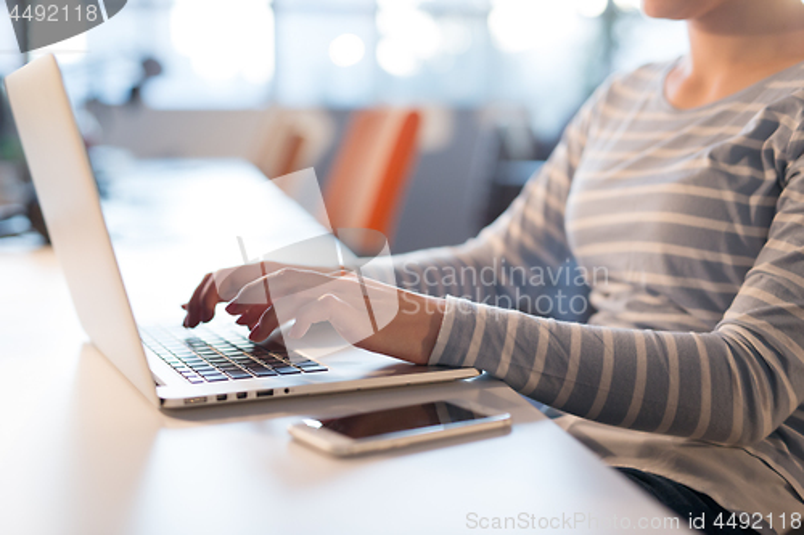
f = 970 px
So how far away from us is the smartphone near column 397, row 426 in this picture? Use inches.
about 22.2 inches
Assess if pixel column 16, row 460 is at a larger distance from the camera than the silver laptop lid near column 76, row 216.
no
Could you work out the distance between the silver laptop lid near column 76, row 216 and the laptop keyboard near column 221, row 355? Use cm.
about 13.9 centimeters
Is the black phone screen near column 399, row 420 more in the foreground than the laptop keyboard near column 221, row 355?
yes
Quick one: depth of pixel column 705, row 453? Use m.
about 0.722 meters
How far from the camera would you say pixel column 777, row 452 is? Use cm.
about 74.1 centimeters
